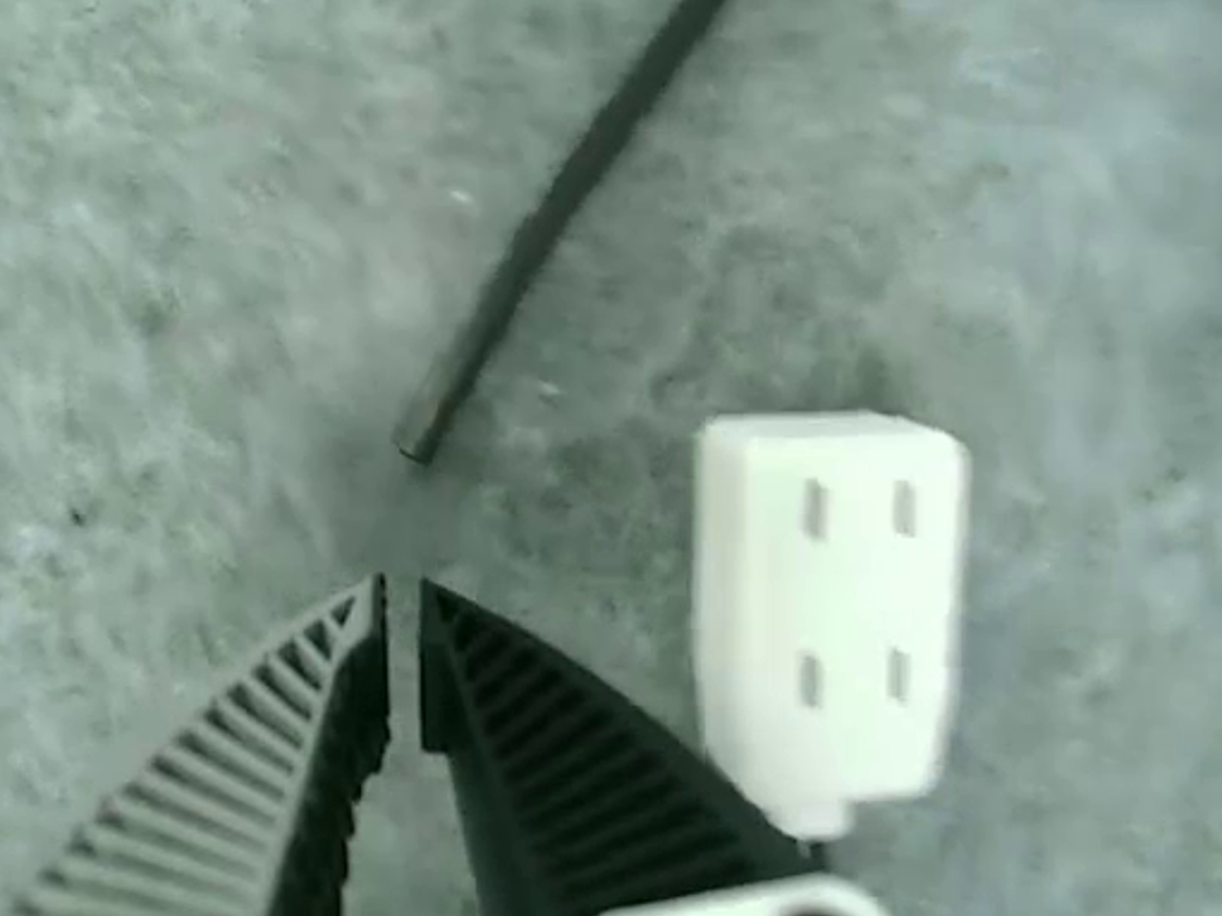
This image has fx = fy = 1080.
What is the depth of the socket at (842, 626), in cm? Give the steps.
Physical span ≈ 3.4 cm
Endpoints: (691, 621), (959, 630)
Apparent span = √((959 − 691)² + (630 − 621)²) = 268 px
Distance from the camera = focal length × physical span / apparent span = 1080 × 3.4 / 268 = 13.7 cm
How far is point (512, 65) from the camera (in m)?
0.15
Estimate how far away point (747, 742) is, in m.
0.14
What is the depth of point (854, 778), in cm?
13.8
